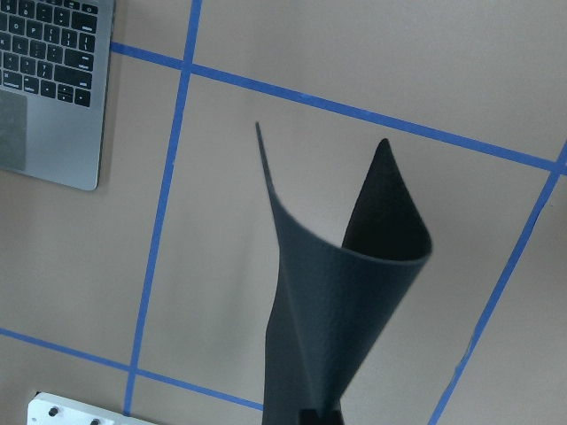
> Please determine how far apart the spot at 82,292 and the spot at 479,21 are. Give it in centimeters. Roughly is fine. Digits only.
54
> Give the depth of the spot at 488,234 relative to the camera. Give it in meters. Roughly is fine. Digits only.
0.44
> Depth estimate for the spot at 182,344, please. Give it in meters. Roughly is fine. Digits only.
0.53
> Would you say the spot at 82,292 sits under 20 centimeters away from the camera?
no
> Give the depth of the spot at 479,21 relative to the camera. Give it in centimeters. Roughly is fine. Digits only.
38
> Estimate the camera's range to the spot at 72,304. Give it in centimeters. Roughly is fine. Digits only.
52
